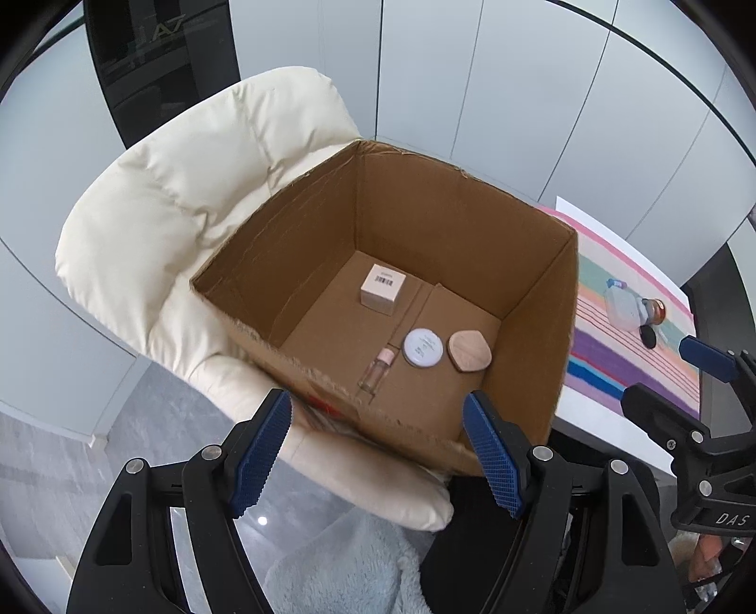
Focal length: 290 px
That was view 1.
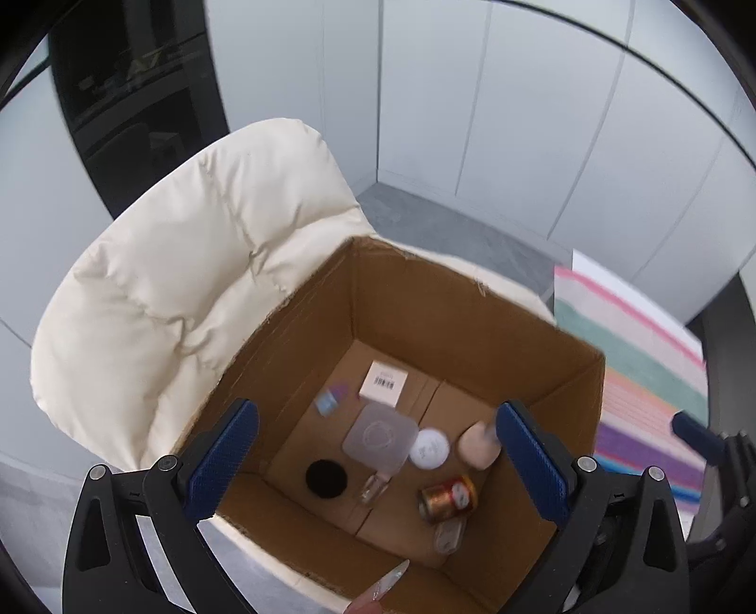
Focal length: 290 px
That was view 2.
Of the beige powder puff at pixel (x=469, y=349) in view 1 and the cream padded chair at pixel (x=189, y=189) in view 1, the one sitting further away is the beige powder puff.
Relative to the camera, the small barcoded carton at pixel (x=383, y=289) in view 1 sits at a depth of 405 millimetres.
